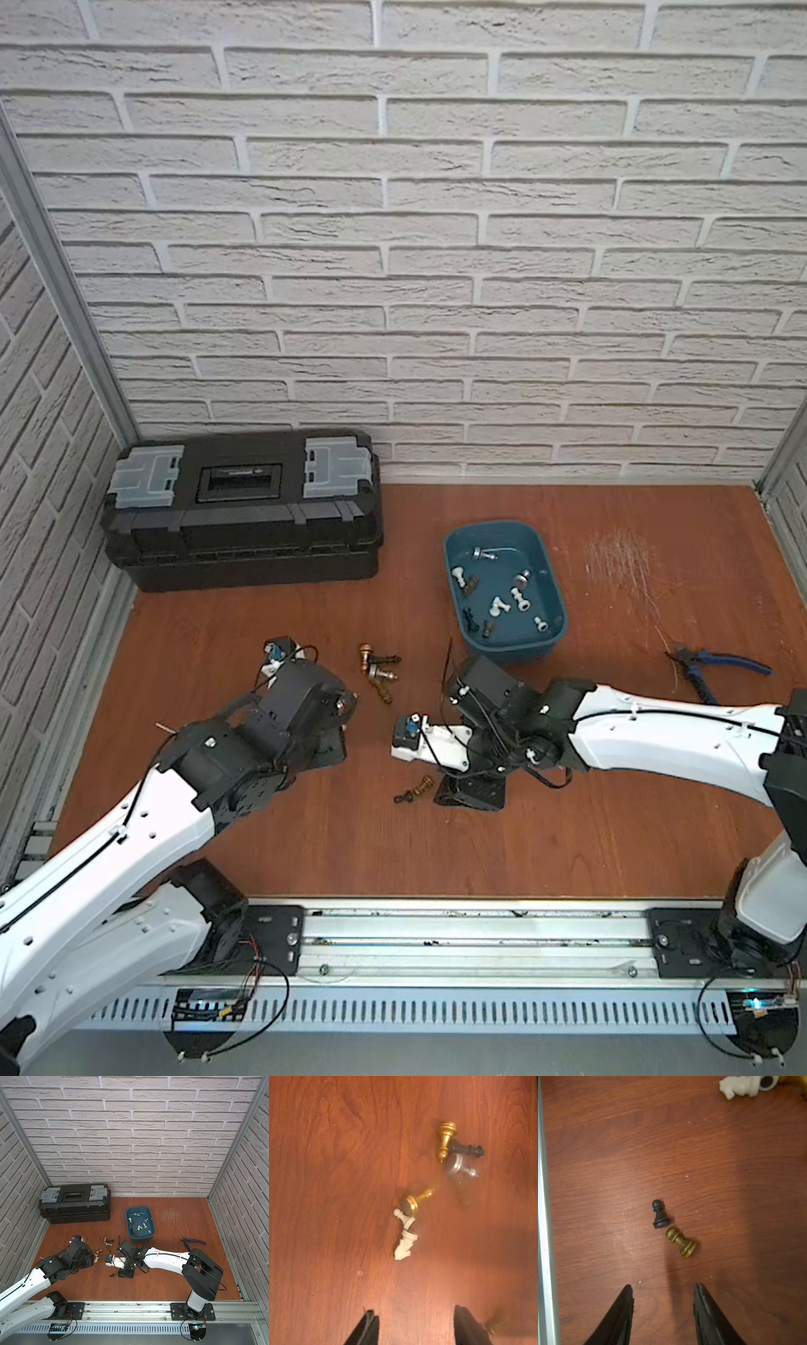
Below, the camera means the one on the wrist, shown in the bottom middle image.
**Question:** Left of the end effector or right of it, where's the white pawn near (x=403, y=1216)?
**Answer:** left

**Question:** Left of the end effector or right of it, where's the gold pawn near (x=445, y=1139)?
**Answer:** right

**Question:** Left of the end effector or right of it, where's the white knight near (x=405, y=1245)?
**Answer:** left

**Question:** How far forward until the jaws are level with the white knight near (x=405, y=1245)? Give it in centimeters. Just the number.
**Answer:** 10.0

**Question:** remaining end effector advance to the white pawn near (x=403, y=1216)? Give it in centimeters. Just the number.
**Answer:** 11.9

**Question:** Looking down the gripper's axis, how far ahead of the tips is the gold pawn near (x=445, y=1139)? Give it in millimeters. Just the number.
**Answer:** 175

